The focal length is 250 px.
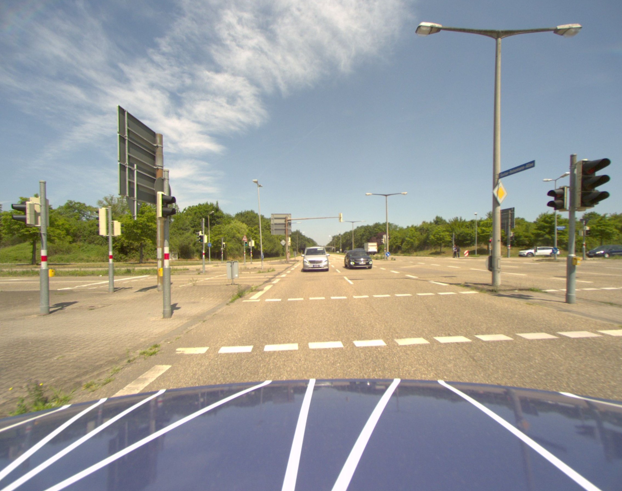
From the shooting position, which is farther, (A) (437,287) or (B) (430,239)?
(B) (430,239)

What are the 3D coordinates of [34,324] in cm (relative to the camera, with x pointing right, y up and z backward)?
(-701, -200, -632)

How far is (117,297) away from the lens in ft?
32.4

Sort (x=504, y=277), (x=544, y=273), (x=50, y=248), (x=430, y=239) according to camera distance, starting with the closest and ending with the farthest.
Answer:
(x=504, y=277)
(x=544, y=273)
(x=50, y=248)
(x=430, y=239)

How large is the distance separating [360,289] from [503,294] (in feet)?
15.8

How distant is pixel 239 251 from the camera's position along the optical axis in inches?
1976

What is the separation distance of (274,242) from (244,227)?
28.3 ft

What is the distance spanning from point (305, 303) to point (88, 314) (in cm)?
620

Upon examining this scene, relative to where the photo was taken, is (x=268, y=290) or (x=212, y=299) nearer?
(x=212, y=299)

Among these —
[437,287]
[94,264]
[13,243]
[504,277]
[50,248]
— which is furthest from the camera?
[13,243]

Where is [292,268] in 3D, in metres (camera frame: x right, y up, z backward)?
(-1.72, -2.17, -23.48)

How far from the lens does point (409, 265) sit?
2214 centimetres

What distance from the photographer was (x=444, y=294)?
8588 mm

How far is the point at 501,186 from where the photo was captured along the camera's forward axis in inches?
339

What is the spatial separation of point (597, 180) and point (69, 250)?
51148 millimetres

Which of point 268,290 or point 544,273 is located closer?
point 268,290

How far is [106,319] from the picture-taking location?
6.59 metres

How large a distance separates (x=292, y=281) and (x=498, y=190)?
388 inches

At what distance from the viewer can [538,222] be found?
53.6 m

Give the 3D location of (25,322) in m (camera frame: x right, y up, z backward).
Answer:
(-7.37, -2.01, -6.45)

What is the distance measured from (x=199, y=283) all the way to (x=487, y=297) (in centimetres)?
1314

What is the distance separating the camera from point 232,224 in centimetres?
5374

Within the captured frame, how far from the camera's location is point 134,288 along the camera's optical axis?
12607mm
